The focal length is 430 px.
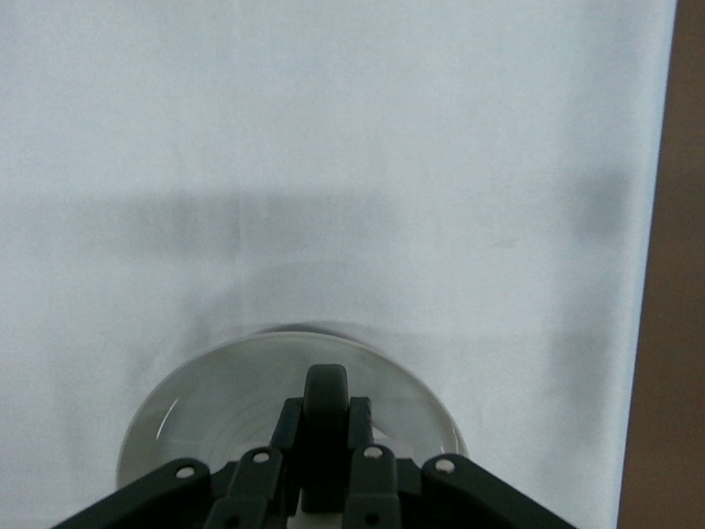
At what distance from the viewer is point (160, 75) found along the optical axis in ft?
0.66

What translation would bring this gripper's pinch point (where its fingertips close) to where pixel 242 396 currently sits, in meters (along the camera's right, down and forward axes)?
(-0.045, 0.005, 0.048)

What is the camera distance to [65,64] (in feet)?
0.66

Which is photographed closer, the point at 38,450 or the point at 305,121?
the point at 305,121

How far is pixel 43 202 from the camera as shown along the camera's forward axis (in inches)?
8.37

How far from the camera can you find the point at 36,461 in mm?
239

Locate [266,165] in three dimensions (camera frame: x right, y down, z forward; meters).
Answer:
(-0.044, -0.049, 0.209)

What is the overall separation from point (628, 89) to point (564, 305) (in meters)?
0.11

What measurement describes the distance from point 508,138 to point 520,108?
0.01 meters

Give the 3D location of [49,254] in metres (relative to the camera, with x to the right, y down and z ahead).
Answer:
(-0.158, -0.006, 0.217)

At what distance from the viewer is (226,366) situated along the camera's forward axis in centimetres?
20.8

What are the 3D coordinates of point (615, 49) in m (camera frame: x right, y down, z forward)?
(0.122, -0.102, 0.197)

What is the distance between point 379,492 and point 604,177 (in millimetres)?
187

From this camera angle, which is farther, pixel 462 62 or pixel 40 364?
pixel 40 364

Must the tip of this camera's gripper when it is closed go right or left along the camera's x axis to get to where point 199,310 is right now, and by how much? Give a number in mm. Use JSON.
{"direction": "left", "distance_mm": 70}

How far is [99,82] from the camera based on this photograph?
0.20m

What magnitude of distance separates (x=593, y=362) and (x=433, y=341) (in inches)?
3.40

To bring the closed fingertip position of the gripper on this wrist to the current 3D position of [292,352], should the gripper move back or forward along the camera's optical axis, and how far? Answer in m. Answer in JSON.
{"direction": "forward", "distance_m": 0.045}

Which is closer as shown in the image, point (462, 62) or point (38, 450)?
point (462, 62)

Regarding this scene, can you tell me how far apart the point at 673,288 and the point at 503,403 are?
10.6 centimetres

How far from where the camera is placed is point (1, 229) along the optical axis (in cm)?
21.5

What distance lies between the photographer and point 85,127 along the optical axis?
0.21 m

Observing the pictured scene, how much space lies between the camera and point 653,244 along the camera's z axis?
0.21 m

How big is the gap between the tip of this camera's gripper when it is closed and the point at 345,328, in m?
0.07

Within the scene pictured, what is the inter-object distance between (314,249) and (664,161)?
17.8 cm
